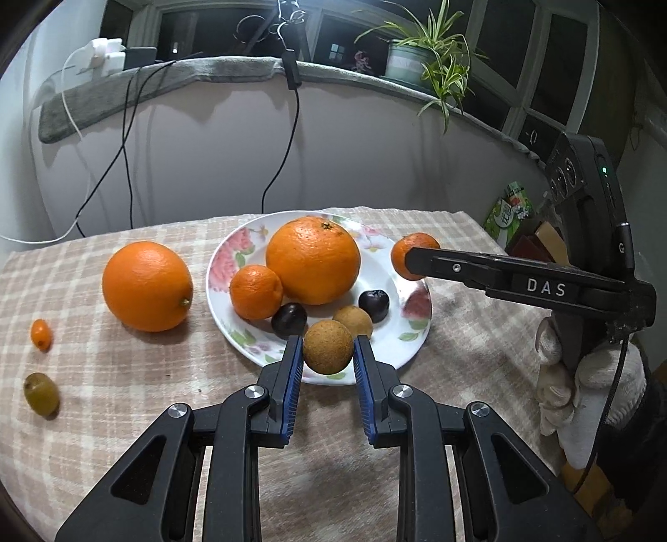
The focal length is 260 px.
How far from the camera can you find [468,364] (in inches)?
7.69

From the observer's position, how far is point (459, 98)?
28.6cm

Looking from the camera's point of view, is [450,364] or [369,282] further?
[369,282]

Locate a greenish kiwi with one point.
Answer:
[41, 394]

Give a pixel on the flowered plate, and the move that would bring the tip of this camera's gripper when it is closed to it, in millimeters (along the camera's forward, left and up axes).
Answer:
[411,334], offset (47, -60, -7)

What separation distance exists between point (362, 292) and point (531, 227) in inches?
29.98

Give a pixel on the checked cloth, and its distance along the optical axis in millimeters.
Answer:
(125, 375), 131 millimeters

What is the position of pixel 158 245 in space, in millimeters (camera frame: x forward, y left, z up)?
(152, 121, 23)

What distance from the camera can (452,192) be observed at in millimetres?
607

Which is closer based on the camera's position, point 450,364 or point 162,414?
point 162,414

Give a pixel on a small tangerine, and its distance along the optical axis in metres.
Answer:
(255, 292), 0.154 metres

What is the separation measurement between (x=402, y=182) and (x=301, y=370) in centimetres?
52.4

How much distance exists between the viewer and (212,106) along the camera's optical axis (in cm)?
29.6

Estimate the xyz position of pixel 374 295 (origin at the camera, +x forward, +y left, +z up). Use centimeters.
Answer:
(20.0, -3.6, -1.5)

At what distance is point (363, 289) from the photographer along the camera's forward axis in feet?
0.755

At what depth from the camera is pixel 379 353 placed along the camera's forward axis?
0.552 ft

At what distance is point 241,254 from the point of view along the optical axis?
209 millimetres

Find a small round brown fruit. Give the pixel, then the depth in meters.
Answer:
(327, 347), 0.109 meters

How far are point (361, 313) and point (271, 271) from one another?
0.069 m

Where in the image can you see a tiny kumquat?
[41, 334]

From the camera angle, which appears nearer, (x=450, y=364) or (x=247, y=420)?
(x=247, y=420)

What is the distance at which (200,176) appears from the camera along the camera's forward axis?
371mm

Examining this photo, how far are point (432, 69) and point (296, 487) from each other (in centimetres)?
51.3
